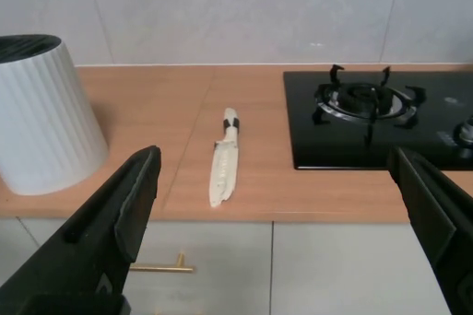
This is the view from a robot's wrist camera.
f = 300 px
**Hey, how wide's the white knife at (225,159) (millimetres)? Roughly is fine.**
Around 37 millimetres, I'd say.

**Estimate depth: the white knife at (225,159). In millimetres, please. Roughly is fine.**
Depth: 482 millimetres.

